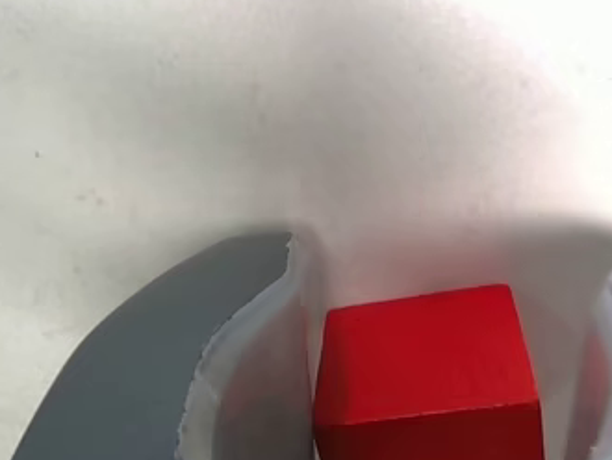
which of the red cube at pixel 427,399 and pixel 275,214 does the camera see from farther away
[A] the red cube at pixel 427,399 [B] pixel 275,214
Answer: B
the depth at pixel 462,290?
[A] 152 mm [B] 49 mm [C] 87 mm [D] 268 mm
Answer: A
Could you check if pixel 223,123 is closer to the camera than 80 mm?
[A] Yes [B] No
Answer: B
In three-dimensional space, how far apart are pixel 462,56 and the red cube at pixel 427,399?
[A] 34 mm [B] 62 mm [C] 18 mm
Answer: B
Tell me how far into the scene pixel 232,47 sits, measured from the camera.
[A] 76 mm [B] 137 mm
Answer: B
